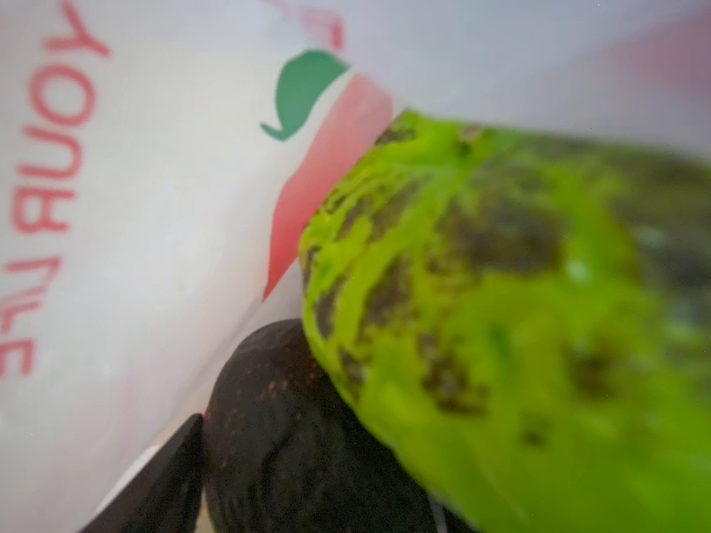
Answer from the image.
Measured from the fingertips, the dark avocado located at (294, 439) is 0.034m away.
